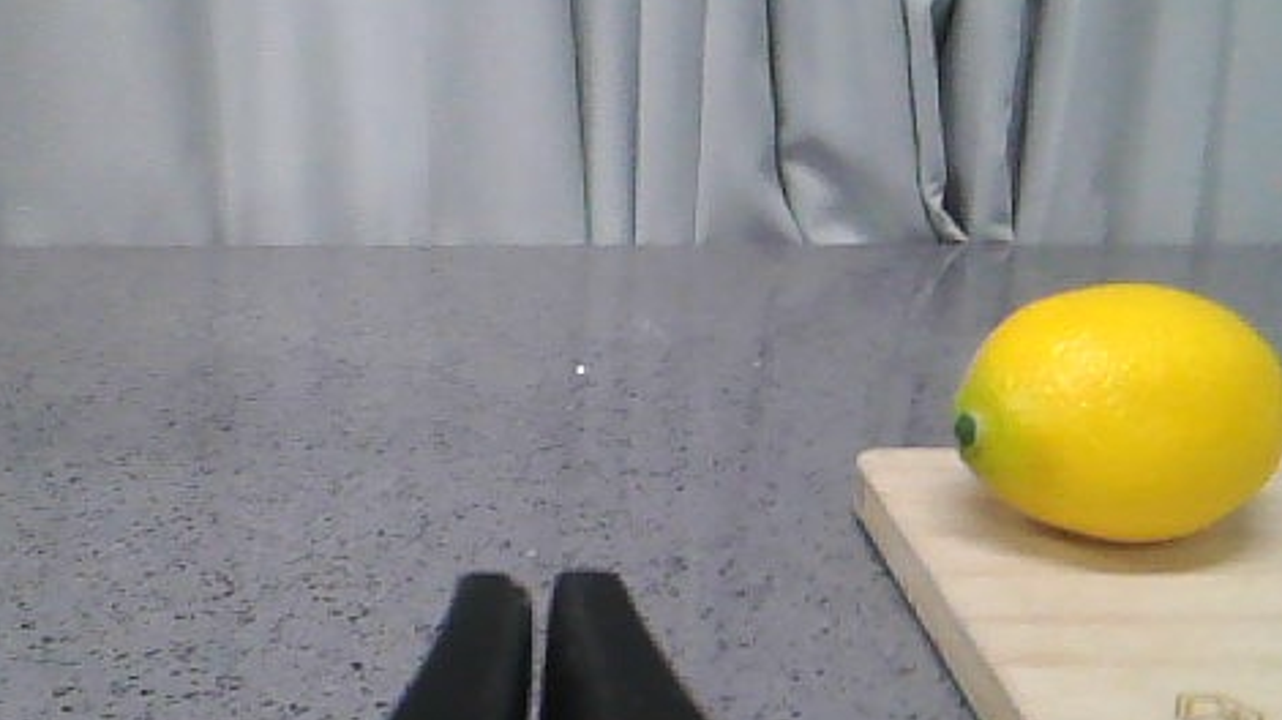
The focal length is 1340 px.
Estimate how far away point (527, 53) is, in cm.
69.5
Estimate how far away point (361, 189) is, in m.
0.717
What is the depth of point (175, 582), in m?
0.362
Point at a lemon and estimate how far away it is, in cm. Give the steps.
Position in the image: (1125, 407)
Edge pixels: (1099, 535), (1148, 286)
Apparent size = √((1148 − 1099)² + (535 − 286)²) = 254 px
Actual size ≈ 6.5 cm
Distance from the camera = focal length × actual size / apparent size = 1340 × 6.5 / 254 = 34.3 cm
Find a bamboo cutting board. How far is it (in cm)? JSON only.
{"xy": [1190, 702], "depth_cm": 28.0}
